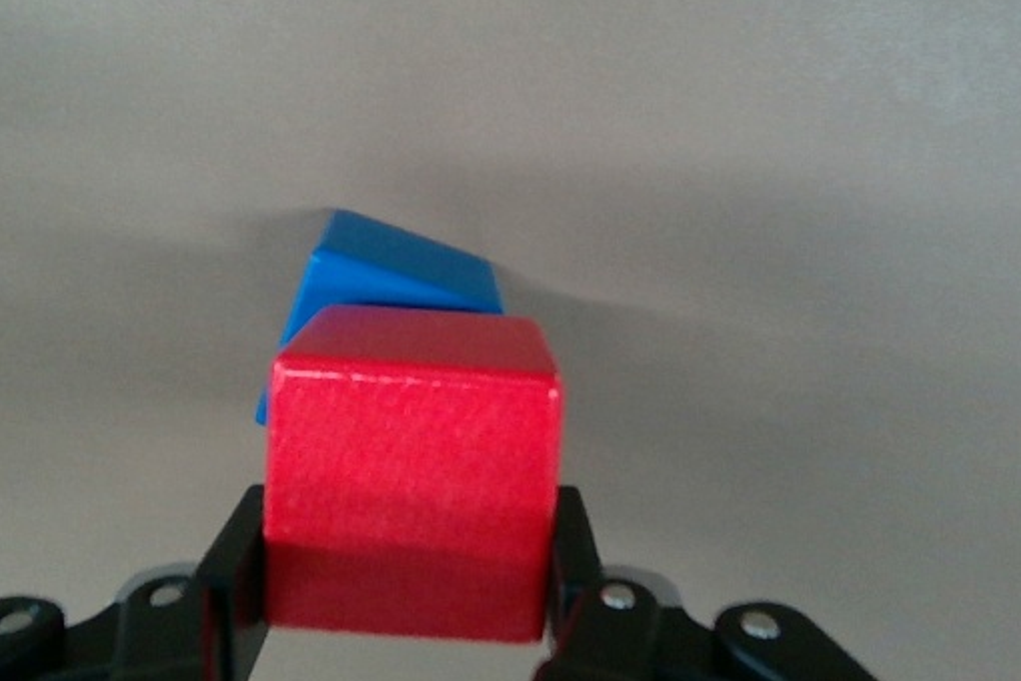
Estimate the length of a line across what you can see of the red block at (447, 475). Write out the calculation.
True span ≈ 5.0 cm
Endpoints: (268, 462), (557, 483)
Span in pixels = √((557 − 268)² + (483 − 462)²) = 290 px
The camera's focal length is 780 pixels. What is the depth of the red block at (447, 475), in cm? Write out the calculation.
Distance = focal length × true span / span in pixels = 780 × 5.0 / 290 = 13.4 cm
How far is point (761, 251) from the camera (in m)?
0.235
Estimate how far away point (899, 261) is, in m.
0.237
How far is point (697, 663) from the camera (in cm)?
10.6
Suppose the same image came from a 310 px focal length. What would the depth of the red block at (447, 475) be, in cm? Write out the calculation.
Distance = focal length × true span / span in pixels = 310 × 5.0 / 290 = 5.3 cm
